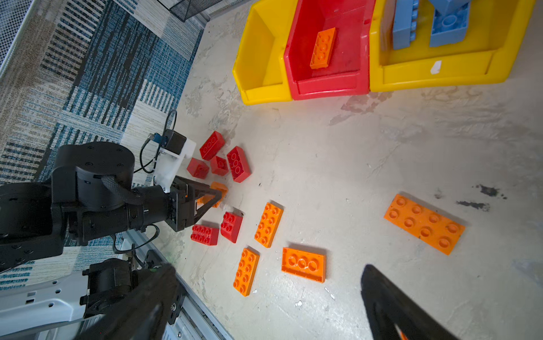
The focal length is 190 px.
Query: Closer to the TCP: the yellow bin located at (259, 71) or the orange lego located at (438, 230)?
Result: the orange lego
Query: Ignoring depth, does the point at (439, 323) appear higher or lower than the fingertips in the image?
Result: lower
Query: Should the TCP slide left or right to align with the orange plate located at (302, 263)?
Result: right
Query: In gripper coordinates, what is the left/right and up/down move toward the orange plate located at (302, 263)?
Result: right by 5.2 cm; down by 15.2 cm
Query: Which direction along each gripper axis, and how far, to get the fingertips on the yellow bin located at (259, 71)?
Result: left by 1.4 cm; up by 7.5 cm; forward by 39.5 cm
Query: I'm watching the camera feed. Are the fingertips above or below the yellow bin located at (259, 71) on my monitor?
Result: below
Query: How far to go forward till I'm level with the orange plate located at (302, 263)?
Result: about 12.5 cm
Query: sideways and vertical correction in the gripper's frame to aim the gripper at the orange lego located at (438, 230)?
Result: right by 18.0 cm; down by 5.7 cm
